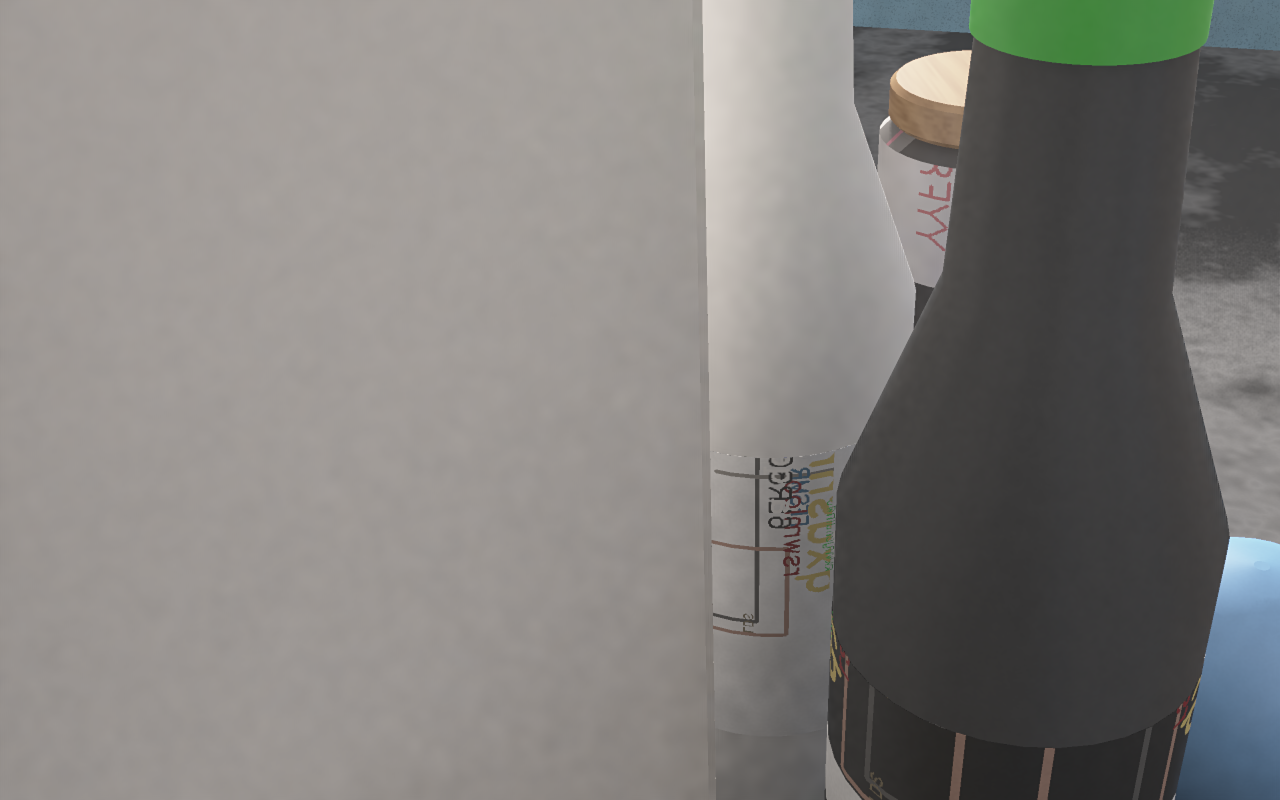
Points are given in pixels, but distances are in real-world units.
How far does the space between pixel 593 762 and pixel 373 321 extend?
96mm

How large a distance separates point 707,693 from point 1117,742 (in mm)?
71

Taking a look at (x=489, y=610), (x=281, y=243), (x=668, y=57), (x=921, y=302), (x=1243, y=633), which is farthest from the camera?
(x=921, y=302)

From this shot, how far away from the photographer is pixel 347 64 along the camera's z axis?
0.161m

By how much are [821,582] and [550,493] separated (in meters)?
0.108

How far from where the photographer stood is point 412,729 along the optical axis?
21.0 cm

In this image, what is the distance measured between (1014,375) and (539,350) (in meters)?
0.065

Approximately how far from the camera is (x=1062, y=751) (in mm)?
211

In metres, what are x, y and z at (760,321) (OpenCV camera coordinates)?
(0.023, -0.015, 0.268)

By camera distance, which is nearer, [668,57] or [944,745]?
[668,57]

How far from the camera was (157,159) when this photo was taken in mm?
153

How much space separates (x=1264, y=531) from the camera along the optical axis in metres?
0.442

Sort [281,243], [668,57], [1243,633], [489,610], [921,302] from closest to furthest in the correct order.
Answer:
[281,243], [668,57], [489,610], [1243,633], [921,302]

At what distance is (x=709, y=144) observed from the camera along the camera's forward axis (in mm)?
266

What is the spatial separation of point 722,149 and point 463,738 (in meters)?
0.117

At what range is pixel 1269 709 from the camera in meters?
0.306

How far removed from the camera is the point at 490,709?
21.8 cm

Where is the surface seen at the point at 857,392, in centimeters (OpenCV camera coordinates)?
(4.3, -0.1, 27.8)

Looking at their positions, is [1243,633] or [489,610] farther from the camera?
[1243,633]

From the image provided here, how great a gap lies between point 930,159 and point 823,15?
238 mm

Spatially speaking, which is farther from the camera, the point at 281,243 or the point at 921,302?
the point at 921,302

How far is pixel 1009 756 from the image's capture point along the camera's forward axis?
8.39 inches

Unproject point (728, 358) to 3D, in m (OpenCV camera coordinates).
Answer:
(0.017, -0.008, 0.271)
